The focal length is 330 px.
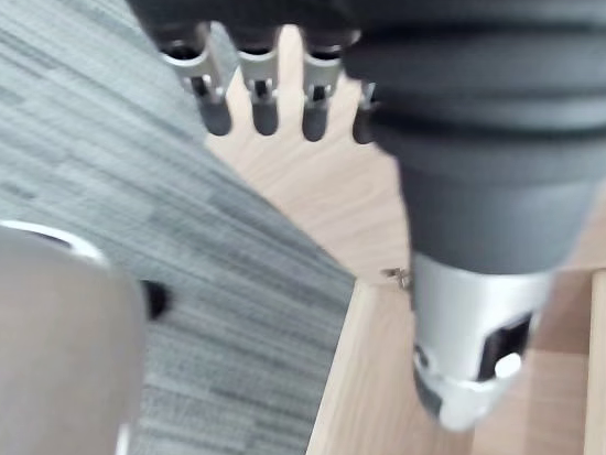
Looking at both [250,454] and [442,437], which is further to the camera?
[442,437]

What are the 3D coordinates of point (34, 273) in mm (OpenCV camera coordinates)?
(-120, 21, 151)

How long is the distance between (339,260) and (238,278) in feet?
0.637

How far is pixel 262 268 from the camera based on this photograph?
643mm

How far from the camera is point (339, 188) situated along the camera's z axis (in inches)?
17.33

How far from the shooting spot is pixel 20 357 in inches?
5.30

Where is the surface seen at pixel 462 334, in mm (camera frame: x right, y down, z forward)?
(38, 25, 79)

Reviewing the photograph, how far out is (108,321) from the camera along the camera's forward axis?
6.70 inches

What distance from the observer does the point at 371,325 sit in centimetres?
64.0

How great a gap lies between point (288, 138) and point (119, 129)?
352 millimetres

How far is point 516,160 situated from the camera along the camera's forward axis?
2.00 inches

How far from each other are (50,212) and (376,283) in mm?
552

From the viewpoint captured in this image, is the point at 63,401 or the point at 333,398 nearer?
the point at 63,401

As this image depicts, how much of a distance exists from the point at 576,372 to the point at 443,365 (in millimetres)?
723

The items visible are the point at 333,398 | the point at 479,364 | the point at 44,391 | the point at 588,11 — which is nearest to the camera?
the point at 588,11

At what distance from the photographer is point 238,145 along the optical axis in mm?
510

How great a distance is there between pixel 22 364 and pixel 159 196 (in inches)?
19.31

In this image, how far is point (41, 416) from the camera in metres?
0.135

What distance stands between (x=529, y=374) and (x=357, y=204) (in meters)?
0.538

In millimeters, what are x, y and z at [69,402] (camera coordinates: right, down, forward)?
(-99, 74, 144)

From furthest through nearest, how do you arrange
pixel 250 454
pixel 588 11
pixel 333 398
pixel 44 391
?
1. pixel 333 398
2. pixel 250 454
3. pixel 44 391
4. pixel 588 11

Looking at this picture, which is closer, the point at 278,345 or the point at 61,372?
the point at 61,372

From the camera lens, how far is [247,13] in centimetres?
7.7
